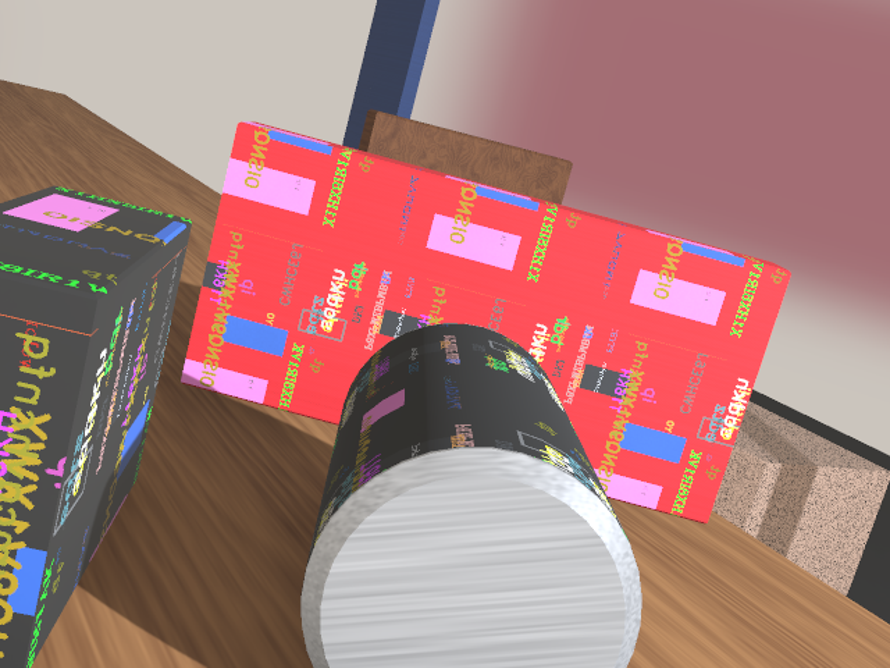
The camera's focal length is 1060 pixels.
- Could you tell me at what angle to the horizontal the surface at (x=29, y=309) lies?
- 90°
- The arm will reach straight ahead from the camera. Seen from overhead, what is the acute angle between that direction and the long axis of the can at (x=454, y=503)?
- 5°
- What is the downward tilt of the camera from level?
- 12°
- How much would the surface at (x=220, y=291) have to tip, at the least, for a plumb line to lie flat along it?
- 0°
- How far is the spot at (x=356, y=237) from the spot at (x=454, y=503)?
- 20.4 cm
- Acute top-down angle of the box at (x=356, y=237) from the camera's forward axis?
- 89°
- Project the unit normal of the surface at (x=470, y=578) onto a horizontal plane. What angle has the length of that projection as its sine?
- 90°
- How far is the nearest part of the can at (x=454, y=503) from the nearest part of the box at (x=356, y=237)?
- 7.3 cm
